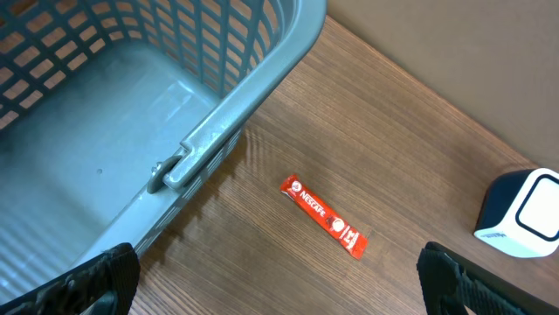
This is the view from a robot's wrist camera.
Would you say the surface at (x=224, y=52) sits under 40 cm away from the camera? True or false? true
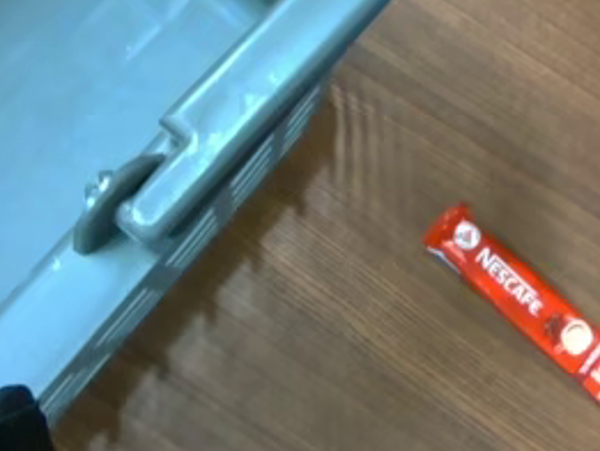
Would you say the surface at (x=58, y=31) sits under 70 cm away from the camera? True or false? true
